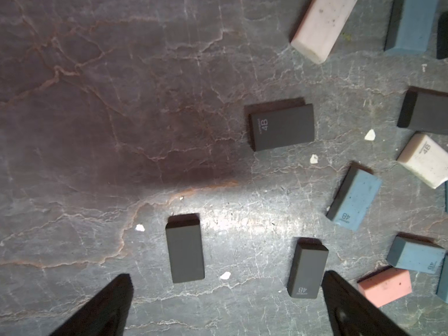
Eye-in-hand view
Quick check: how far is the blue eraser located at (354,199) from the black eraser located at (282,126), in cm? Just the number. 8.1
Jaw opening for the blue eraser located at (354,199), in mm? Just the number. 27
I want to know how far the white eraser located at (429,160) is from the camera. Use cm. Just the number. 15.4
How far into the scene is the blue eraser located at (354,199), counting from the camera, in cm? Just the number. 15.3
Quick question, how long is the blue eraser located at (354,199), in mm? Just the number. 45
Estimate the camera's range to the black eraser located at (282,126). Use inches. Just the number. 5.3
